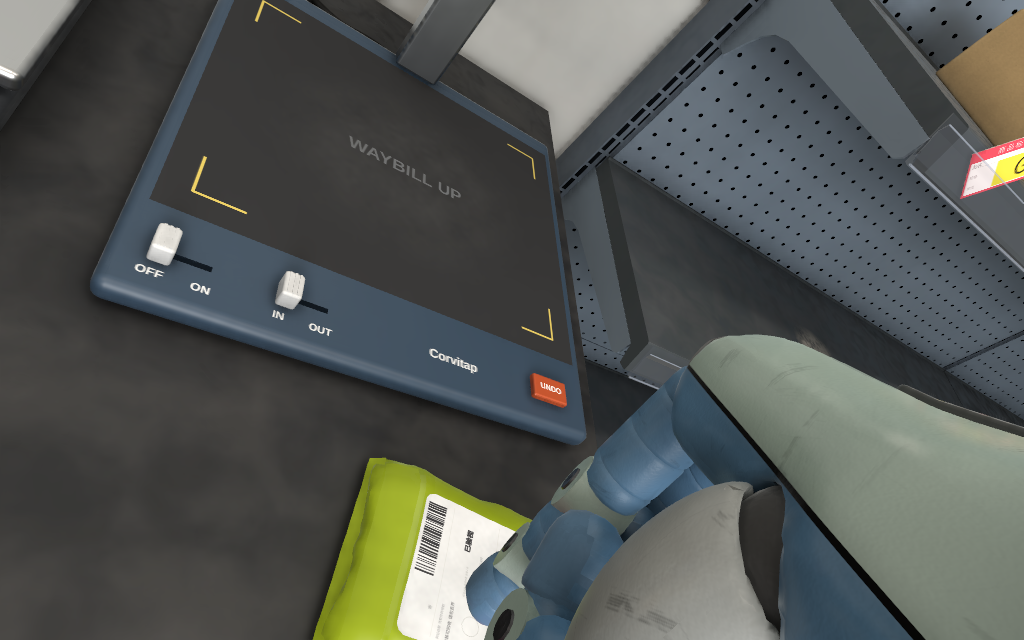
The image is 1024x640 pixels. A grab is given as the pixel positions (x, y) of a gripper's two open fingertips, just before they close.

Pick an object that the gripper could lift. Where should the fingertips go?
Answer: [[258, 283], [313, 304]]

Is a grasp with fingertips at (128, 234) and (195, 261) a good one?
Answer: Yes

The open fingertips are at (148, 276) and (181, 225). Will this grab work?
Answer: Yes

